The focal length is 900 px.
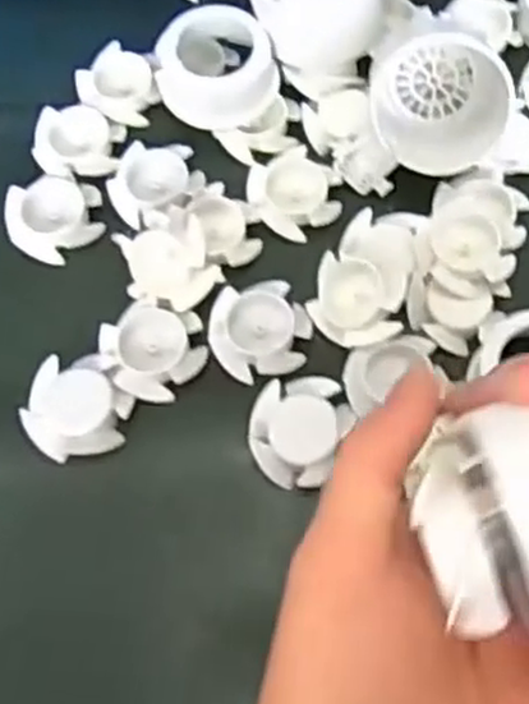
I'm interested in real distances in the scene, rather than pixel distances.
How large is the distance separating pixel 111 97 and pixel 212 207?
78 millimetres

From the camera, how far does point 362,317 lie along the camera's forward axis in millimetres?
365

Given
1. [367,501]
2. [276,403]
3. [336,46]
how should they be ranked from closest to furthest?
[367,501] → [276,403] → [336,46]

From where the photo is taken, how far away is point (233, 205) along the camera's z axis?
0.389 m

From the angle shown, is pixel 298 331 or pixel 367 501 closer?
pixel 367 501

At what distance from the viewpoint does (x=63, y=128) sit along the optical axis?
408mm

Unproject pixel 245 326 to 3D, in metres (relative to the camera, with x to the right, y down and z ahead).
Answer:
(-0.007, -0.012, 0.377)

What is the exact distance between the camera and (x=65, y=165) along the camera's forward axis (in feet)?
1.304

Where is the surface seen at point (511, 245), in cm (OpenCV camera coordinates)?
(10.6, -4.6, 37.7)

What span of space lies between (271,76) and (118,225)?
97 millimetres

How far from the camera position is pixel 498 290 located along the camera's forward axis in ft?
1.207

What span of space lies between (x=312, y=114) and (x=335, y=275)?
0.083 m

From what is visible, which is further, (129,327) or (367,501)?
(129,327)

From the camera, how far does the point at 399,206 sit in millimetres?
400

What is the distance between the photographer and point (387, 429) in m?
0.233

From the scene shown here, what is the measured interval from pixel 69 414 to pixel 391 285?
133 millimetres

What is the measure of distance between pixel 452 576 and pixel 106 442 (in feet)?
0.590

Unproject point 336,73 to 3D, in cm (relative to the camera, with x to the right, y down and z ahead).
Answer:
(3.4, -13.1, 40.4)

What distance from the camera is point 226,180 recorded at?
39.6 centimetres

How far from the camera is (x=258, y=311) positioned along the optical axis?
0.377 meters

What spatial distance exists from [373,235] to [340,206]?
1.06 inches

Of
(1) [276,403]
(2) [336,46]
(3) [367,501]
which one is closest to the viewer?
(3) [367,501]
